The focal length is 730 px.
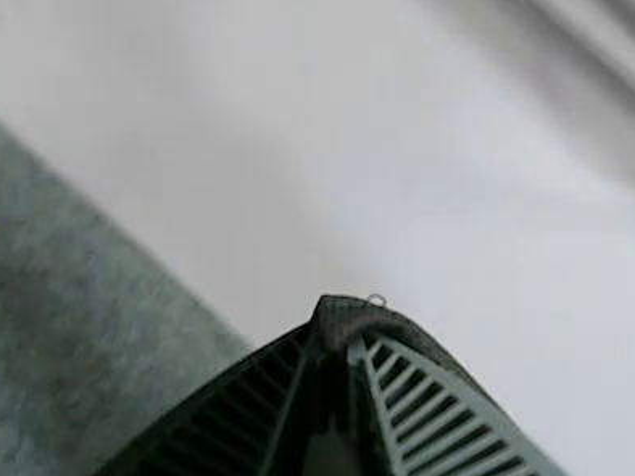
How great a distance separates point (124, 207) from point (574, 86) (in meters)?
0.249

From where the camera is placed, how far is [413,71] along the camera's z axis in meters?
0.307

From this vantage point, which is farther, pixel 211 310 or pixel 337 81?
pixel 211 310

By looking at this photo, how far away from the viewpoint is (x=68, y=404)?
327 millimetres

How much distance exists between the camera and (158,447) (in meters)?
0.097

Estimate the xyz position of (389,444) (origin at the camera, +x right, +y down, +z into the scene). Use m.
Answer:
(0.009, 0.027, 0.096)

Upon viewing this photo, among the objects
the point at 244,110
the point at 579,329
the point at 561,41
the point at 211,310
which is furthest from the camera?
the point at 211,310

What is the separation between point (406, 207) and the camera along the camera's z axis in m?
0.333

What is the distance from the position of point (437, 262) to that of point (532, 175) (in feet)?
0.205

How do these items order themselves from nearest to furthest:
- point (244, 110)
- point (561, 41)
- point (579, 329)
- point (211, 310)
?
point (561, 41) → point (579, 329) → point (244, 110) → point (211, 310)

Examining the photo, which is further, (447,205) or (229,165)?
(229,165)

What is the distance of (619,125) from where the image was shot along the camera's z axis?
0.896 ft

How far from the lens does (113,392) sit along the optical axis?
341 millimetres

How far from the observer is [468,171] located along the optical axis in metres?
0.312

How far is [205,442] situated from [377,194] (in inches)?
9.71

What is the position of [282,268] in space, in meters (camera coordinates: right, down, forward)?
(-0.018, 0.016, 0.378)

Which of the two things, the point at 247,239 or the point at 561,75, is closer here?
the point at 561,75

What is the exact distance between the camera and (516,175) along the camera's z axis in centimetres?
30.3

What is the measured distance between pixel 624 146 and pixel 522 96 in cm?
4.4

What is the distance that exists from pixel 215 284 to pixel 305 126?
0.363ft

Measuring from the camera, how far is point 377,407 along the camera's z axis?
0.104 meters

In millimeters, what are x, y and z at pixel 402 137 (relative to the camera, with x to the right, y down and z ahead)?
(38, -44, 321)
